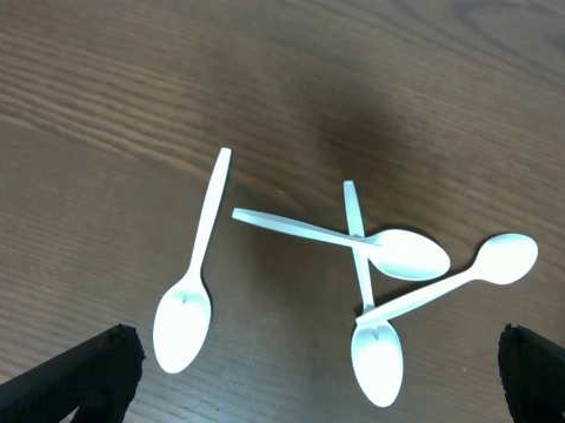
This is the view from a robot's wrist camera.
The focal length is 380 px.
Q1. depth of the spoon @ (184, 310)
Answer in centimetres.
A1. Around 26.5 centimeters.

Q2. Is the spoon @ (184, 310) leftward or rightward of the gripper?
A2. Left!

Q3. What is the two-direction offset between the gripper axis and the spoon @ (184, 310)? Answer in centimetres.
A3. 9.1 centimeters left, then 10.6 centimeters down.

